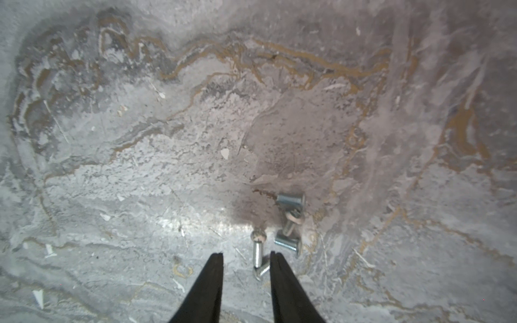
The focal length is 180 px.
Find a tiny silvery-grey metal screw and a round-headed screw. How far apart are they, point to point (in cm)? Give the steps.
Tiny silvery-grey metal screw: at (257, 234), depth ~ 11.7 cm
Round-headed screw: at (291, 243), depth ~ 11.7 cm
Difference in the image plane ~ 2.3 cm
Depth difference = 11.7 - 11.7 = 0.0 cm
Straight-line distance = sqrt(difference in the image plane**2 + depth difference**2) = sqrt(2.3**2 + 0.0**2) = 2.3 cm
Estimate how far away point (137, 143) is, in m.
0.112
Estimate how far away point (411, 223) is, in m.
0.106
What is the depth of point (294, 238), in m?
0.116
